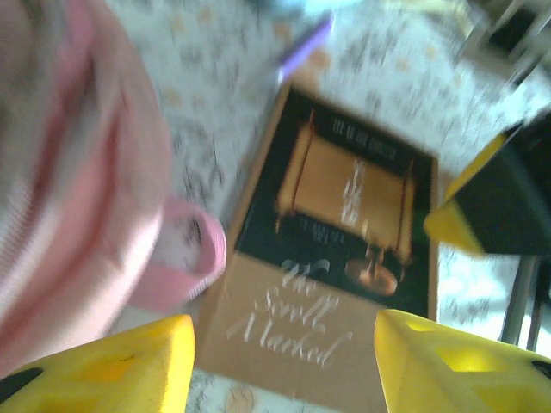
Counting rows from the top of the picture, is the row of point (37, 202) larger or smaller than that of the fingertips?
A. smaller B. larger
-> A
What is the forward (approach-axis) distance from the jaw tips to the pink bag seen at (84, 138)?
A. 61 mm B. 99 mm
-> A
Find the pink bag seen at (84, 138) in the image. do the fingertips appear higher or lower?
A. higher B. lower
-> B
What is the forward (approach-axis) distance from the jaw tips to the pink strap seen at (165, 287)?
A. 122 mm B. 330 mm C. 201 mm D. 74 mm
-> D
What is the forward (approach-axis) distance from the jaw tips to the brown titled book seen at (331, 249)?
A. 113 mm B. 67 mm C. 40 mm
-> A
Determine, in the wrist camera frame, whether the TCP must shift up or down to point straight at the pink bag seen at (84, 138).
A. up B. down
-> A
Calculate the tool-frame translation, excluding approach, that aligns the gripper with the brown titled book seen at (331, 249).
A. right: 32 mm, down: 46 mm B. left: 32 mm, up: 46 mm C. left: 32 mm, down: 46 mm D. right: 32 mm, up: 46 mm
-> A
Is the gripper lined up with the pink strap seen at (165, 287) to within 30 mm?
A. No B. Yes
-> A
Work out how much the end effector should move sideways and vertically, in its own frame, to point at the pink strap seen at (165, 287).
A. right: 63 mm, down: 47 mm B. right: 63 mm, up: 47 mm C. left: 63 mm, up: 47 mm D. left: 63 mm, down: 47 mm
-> D
